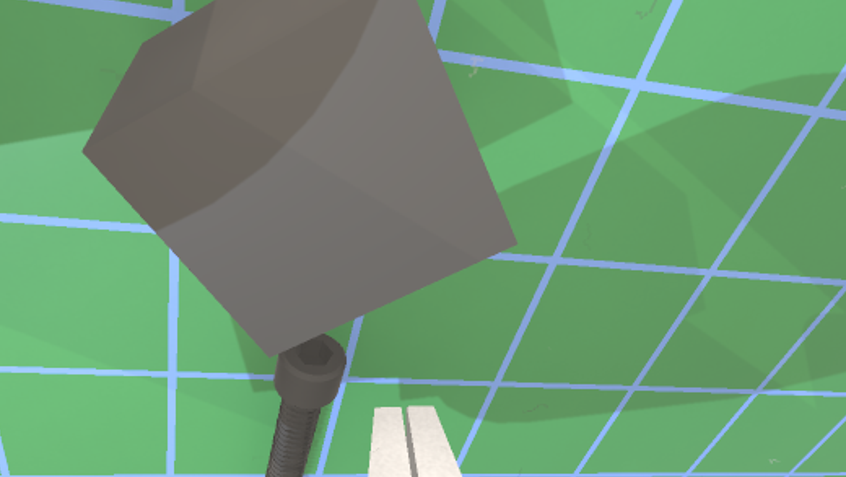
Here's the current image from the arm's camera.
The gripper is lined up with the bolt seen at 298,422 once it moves 0.020 m to the left and 0.003 m up.
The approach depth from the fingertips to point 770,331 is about 0.018 m.
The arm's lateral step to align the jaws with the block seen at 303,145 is 0.015 m to the left.
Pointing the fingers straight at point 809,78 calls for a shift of 0.062 m to the right and 0.065 m up.
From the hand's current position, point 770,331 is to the right.
